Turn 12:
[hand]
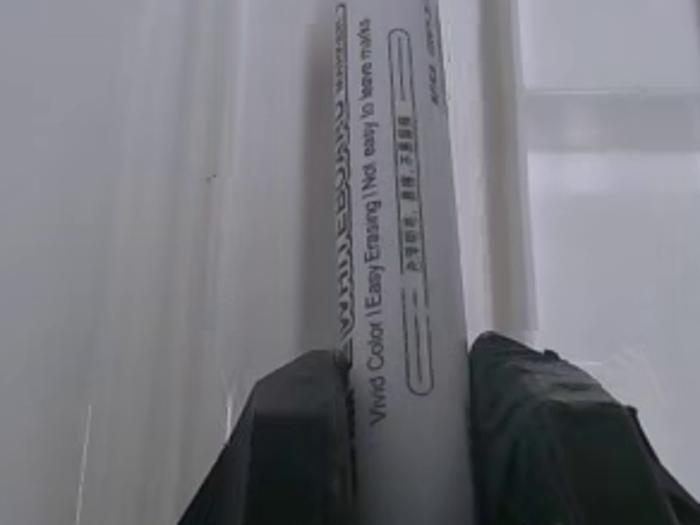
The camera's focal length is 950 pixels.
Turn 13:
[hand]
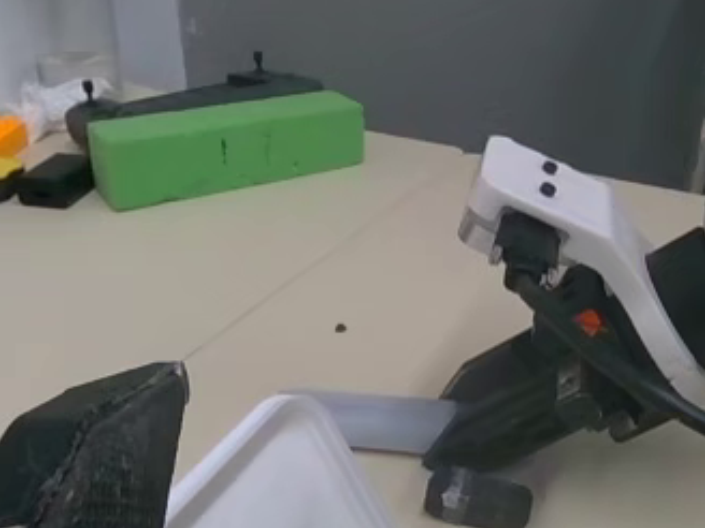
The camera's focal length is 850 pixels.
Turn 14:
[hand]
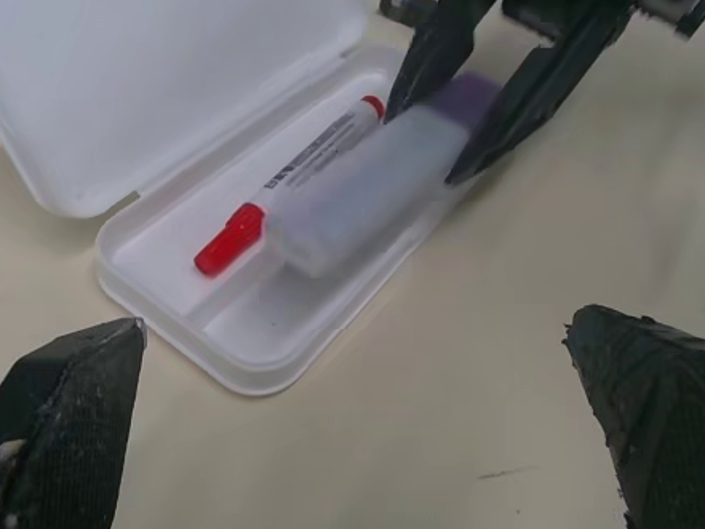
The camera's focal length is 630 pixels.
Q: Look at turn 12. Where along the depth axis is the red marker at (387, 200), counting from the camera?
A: 0.106 meters, roughly.
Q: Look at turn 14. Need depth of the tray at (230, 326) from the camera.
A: Roughly 0.216 meters.
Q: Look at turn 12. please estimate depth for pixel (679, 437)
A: That's 0.130 meters.
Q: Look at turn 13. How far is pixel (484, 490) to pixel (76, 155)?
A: That's roughly 0.445 meters.
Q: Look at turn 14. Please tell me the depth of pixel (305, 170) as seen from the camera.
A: Around 0.264 meters.
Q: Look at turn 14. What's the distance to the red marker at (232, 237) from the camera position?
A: Its depth is about 0.230 meters.
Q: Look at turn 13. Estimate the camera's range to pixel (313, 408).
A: The depth is 0.224 meters.
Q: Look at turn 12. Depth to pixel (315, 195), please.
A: Maybe 0.146 meters.
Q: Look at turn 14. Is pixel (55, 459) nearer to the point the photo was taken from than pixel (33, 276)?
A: Yes.
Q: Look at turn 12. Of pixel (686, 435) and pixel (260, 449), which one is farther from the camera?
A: Farther: pixel (686, 435)
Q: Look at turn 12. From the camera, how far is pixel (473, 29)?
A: Depth: 0.155 meters.
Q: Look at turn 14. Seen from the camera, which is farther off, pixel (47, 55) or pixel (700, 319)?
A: I'd go with pixel (700, 319).
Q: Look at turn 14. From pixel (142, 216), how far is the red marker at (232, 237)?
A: Roughly 0.037 meters in a straight line.
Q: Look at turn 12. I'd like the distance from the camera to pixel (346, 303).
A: Depth: 0.102 meters.
